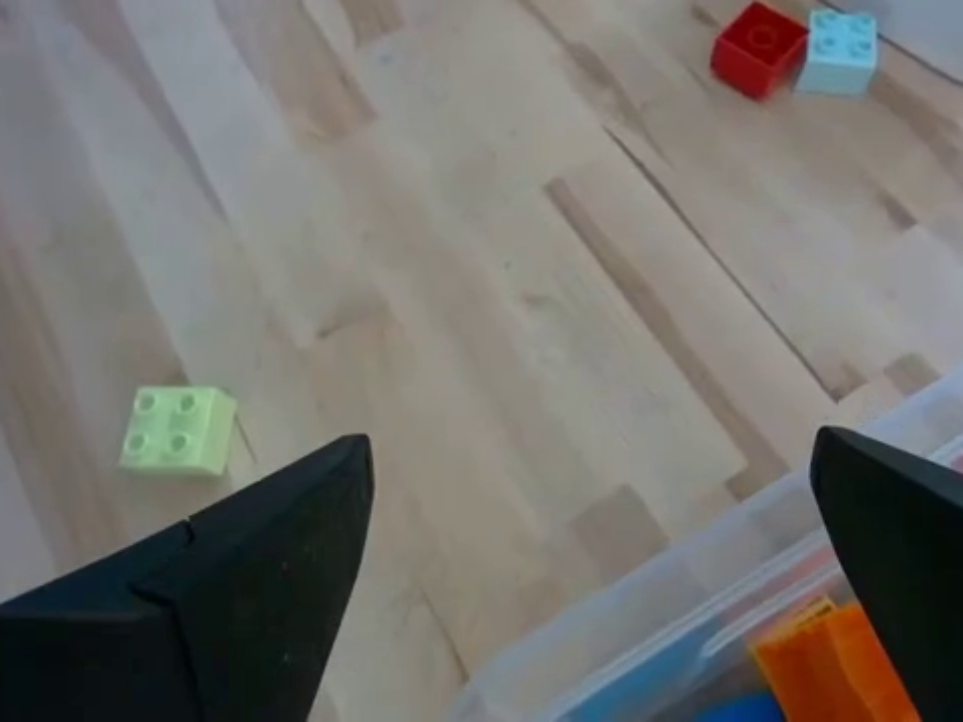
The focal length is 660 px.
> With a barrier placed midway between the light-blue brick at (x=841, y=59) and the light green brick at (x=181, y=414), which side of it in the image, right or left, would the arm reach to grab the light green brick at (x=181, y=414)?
left
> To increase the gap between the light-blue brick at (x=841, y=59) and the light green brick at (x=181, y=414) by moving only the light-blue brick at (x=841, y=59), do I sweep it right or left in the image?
right
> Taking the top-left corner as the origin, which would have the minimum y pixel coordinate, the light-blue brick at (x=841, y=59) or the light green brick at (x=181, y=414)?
the light-blue brick
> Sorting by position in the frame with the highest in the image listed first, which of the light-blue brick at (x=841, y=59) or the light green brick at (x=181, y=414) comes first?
the light-blue brick
